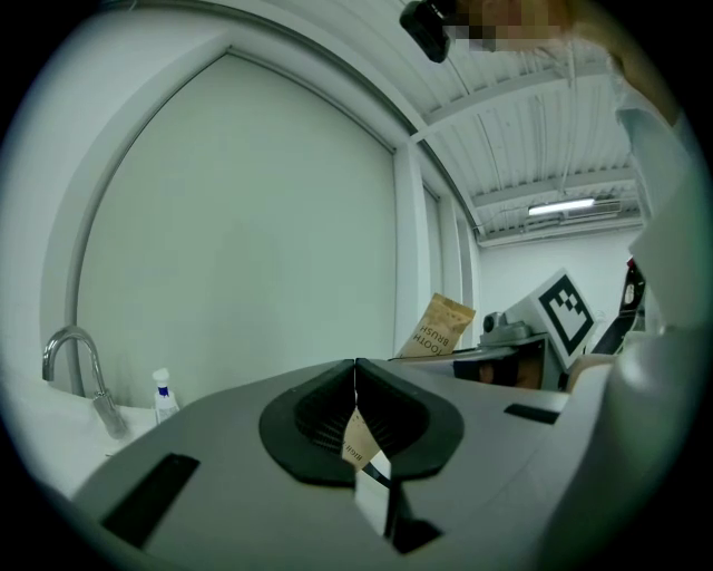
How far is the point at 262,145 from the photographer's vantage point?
60.3cm

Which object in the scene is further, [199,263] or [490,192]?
[490,192]

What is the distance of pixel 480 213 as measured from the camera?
2.798 m

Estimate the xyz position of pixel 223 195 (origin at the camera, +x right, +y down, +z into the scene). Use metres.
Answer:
(-0.505, -0.331, 0.500)

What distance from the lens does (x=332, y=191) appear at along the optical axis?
34.63 inches

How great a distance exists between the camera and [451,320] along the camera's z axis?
0.147 metres

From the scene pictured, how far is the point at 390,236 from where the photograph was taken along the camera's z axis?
1224mm

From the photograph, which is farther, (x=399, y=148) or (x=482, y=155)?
(x=482, y=155)

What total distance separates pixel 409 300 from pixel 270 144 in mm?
1233

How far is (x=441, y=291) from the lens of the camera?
1.877 metres

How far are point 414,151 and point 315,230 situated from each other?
1.521 metres

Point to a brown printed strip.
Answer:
[359,436]

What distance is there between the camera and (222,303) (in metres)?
0.487

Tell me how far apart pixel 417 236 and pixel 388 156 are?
2.995 feet

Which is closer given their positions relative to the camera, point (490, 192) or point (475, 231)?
point (490, 192)

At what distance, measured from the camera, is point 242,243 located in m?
0.550

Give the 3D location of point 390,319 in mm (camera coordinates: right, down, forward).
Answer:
(238, 257, 1129)

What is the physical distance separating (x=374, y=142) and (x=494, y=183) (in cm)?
224.2
